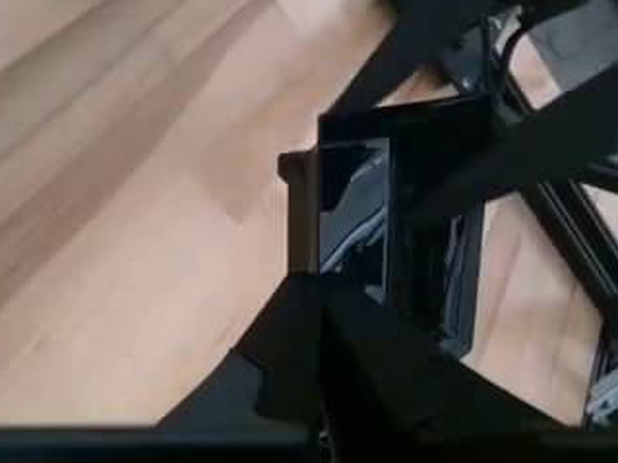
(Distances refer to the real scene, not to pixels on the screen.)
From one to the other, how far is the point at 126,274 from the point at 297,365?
25.8 cm

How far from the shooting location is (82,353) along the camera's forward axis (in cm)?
29.0

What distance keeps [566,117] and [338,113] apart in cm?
4.1

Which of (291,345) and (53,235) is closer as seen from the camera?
(291,345)

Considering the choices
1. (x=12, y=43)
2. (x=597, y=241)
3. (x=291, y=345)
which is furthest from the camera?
(x=597, y=241)

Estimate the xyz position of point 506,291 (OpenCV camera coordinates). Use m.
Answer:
(0.168, 0.051, 0.556)

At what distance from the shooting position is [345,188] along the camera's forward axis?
4.63 inches

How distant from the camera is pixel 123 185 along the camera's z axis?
1.054ft

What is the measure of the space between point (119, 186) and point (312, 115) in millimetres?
162

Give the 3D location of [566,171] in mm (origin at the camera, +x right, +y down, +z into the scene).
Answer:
(47, -11, 117)

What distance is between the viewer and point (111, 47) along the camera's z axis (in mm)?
330

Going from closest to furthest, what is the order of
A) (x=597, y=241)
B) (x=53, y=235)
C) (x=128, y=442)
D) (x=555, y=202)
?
(x=128, y=442), (x=53, y=235), (x=555, y=202), (x=597, y=241)

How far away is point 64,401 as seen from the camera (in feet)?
0.92

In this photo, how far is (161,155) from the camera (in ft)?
1.12

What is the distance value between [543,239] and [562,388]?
138 millimetres

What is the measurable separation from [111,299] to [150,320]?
2.4 cm

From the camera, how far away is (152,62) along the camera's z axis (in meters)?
0.35

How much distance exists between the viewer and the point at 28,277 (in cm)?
27.9

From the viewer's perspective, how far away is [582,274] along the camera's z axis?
64.9 centimetres

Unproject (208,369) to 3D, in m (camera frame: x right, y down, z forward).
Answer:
(-0.054, 0.073, 0.336)

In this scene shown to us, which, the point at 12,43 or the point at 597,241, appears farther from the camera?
the point at 597,241

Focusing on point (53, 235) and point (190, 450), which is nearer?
point (190, 450)

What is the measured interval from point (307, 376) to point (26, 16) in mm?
244
